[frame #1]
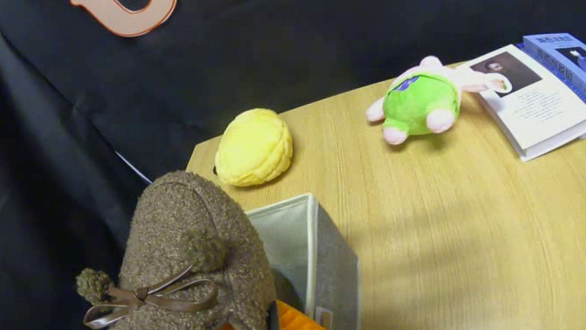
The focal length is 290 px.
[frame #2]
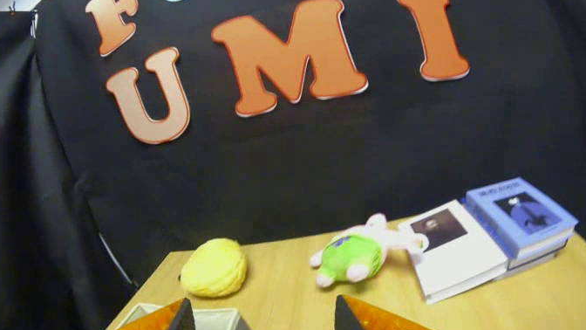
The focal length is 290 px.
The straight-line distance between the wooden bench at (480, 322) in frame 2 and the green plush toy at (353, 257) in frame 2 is 275 millimeters.
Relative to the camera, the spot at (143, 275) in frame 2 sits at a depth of 995 millimeters.
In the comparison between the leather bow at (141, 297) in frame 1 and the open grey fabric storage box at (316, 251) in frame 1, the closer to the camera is the leather bow.
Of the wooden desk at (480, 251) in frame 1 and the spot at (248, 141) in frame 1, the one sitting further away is the spot at (248, 141) in frame 1.
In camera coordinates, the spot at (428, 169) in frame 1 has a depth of 410 millimeters.
